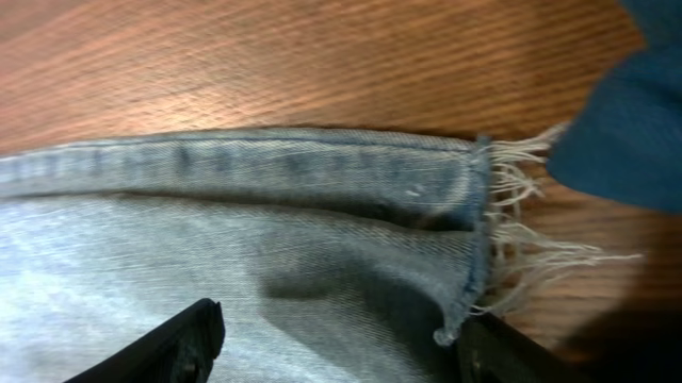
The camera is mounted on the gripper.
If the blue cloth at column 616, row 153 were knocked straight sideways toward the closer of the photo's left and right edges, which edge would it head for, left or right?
Right

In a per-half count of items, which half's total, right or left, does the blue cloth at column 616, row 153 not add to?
Left

